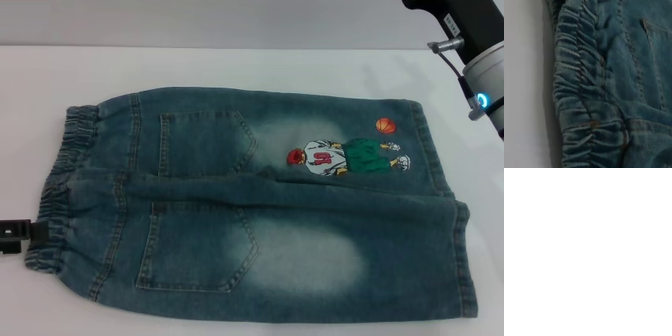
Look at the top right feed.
Q: Which of these two is further from the camera: the gathered waistband at (591, 128), pixel (671, 39)?
A: Pixel (671, 39)
Q: Which of these two is further from the camera: pixel (519, 121), pixel (594, 12)?
A: Pixel (594, 12)
Q: Which of these two is further from the camera: pixel (531, 138), pixel (532, 3)?
A: Pixel (532, 3)
Q: What's the z-distance of pixel (509, 105) from the camera in m?
A: 0.229 metres
